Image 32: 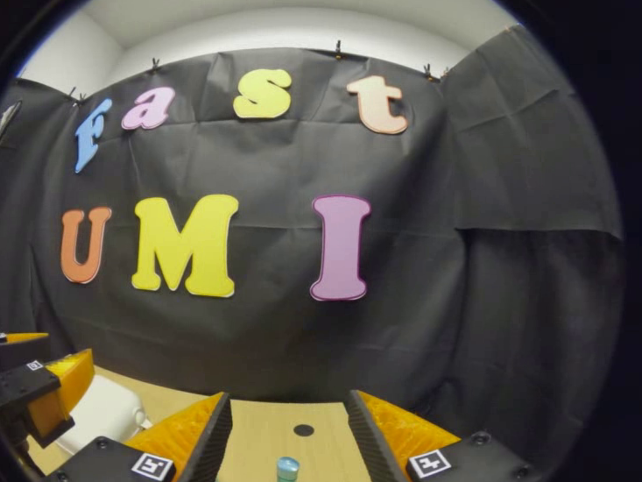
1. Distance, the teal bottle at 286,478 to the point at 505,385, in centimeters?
Approximately 70.6 cm
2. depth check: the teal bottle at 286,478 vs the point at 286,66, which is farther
The point at 286,66
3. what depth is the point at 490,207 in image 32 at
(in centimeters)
Approximately 74.2 cm
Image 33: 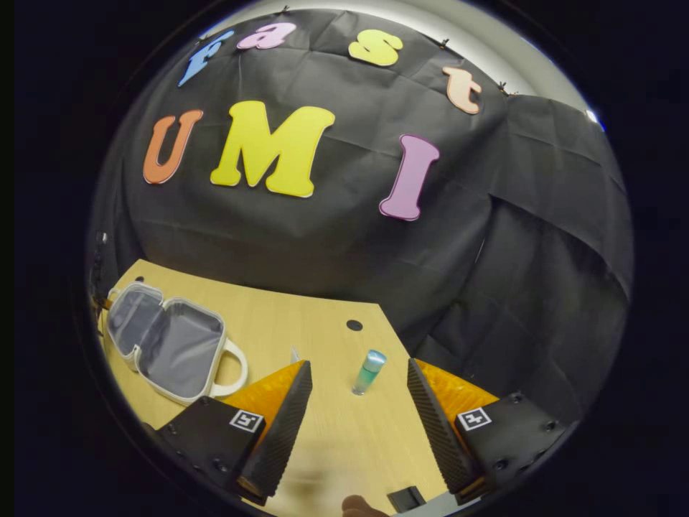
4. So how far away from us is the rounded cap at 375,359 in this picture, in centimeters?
Approximately 38.0 cm
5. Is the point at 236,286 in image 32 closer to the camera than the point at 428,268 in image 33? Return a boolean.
True
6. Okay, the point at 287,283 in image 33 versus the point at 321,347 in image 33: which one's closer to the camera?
The point at 321,347 in image 33
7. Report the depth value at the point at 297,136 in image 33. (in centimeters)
Approximately 54.8 cm
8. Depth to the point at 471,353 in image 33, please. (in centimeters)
Approximately 83.5 cm
